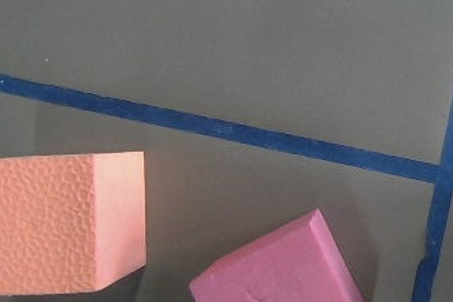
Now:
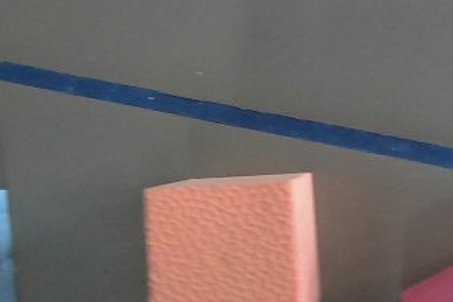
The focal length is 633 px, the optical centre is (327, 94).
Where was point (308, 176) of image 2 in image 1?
[139, 155]
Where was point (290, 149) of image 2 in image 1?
[125, 129]
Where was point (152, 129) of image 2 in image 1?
[2, 109]
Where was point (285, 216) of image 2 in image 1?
[86, 185]
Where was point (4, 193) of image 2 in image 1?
out of view
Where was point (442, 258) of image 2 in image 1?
[257, 229]
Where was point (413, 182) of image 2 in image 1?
[234, 160]
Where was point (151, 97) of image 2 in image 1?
[1, 80]
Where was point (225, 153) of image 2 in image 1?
[66, 132]
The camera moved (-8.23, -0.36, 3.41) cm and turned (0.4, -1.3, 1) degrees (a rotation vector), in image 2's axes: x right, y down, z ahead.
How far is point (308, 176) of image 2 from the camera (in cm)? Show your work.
Same point in image 1: (139, 155)
Lens distortion: small
With the camera's turn undone = (139, 155) rotated by (-0.4, 1.3, -1) degrees = (156, 162)
Shift in x = 156 - 308 = -152 px
Pixels from centre = 156 - 327 = -171 px
Depth = (focal length * move right - pixels from centre * move ahead) / shift = (633 * (-8.23) - (-171) * 3.41) / (-152) = (-5209.59 - (-583.11)) / (-152) = -4626.48 / (-152) = 30.4 cm
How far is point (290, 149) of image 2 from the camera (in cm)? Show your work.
Same point in image 1: (125, 129)
Lens distortion: small
With the camera's turn undone = (125, 129) rotated by (-0.4, 1.3, -1) degrees = (141, 137)
Shift in x = 141 - 290 = -149 px
Pixels from centre = 141 - 327 = -186 px
Depth = (focal length * move right - pixels from centre * move ahead) / shift = (633 * (-8.23) - (-186) * 3.41) / (-149) = (-5209.59 - (-634.26)) / (-149) = -4575.33 / (-149) = 30.7 cm
